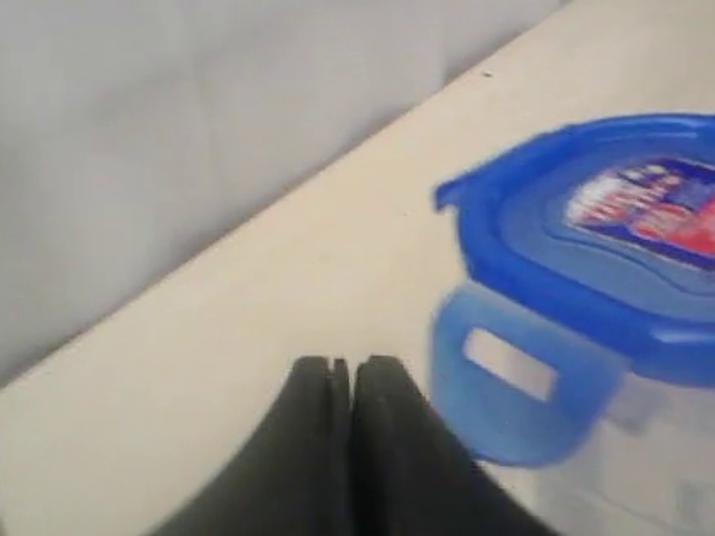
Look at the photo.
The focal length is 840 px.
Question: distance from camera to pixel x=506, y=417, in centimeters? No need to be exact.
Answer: ~14 cm

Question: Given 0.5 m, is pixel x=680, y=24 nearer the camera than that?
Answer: no

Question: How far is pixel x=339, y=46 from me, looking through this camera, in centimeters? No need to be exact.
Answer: ~60 cm

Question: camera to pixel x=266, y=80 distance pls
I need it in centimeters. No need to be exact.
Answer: ~55 cm

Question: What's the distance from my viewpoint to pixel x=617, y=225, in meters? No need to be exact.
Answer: ~0.16 m

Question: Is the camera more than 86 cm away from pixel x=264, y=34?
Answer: no

